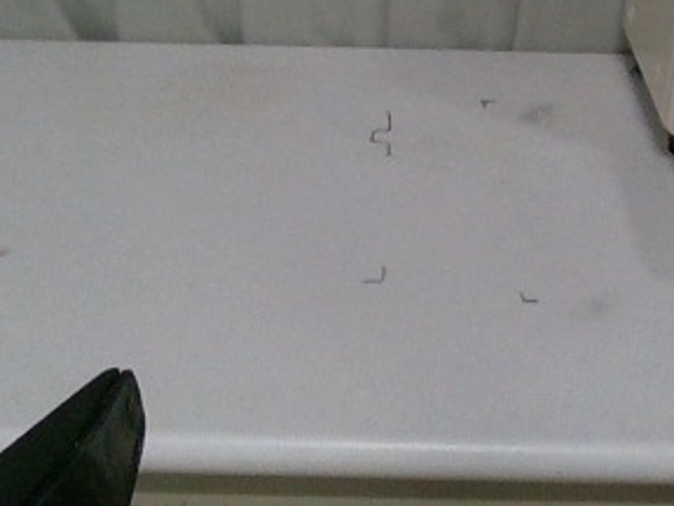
1. What's the depth to the point at (286, 293)?
A: 536mm B: 1042mm
A
2. What's the depth to the point at (473, 230)?
A: 1261mm B: 584mm C: 2721mm
B
3. What's the depth to the point at (164, 268)?
A: 878mm B: 561mm
B
4. What's the depth to the point at (602, 413)?
A: 453mm B: 227mm C: 114mm
A
5. What's the depth to the point at (57, 436)?
A: 199mm B: 92mm
B
6. What's the depth to the point at (413, 55)?
A: 824mm B: 1678mm C: 6959mm D: 3418mm
A
